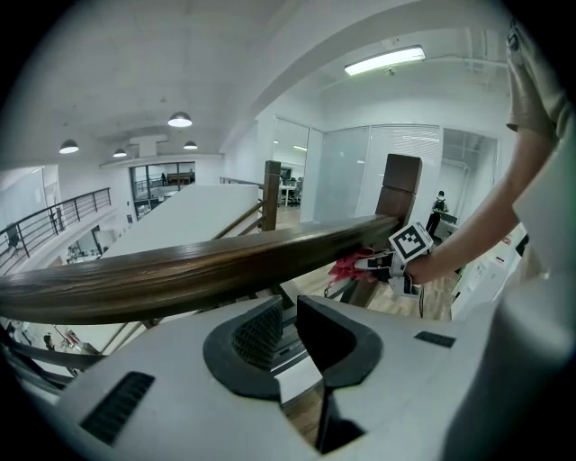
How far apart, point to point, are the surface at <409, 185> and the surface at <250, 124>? My estimate is 3.22 m.
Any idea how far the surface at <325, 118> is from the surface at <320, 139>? Looks like 0.58 m.
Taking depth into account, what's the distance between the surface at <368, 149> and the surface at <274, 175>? It's about 2.09 m.
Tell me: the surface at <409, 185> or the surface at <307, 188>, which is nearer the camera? That's the surface at <409, 185>.
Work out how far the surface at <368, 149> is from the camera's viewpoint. It's roughly 2.27 m from the lens.
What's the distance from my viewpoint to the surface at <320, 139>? That's 3.14 m.
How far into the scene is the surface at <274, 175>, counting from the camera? The camera is 1.62 m from the surface at <274, 175>.
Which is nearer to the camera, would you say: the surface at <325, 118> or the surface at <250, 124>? The surface at <250, 124>, by the look of it.
